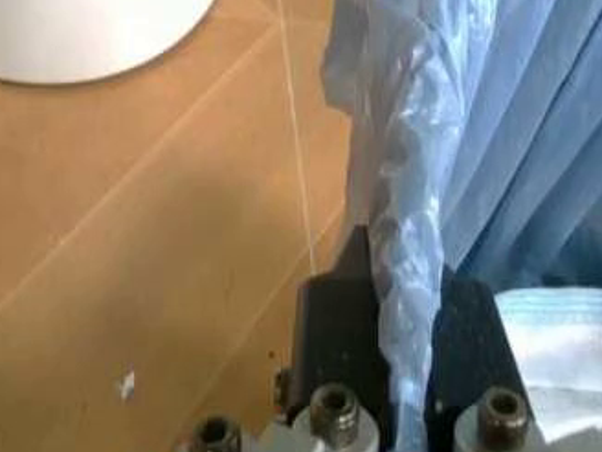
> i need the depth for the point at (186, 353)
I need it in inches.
17.6 inches
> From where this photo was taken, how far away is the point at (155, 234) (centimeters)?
48.0 centimeters
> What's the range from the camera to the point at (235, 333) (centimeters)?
46.2 centimeters
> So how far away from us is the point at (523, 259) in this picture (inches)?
8.9 inches
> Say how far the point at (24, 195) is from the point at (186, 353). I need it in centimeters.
15.6 centimeters
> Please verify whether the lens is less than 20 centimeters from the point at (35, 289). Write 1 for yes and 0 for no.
0
